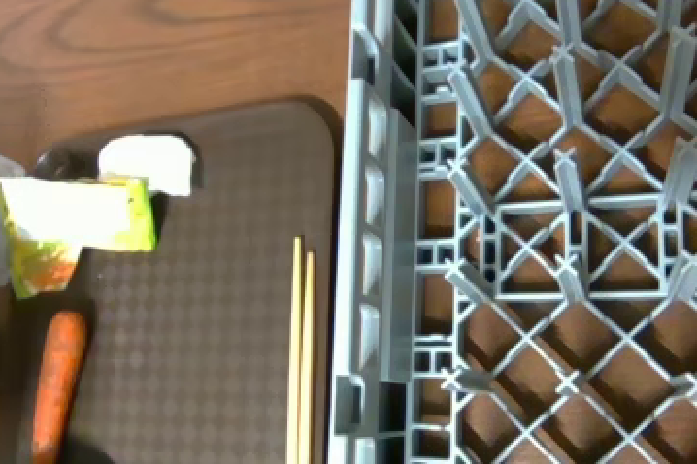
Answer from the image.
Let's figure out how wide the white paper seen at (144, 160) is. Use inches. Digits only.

1.5

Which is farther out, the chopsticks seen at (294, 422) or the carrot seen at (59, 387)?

carrot

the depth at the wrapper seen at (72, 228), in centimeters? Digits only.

49.2

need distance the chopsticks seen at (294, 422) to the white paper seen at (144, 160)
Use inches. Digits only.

9.2

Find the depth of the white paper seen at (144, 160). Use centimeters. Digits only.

48.5

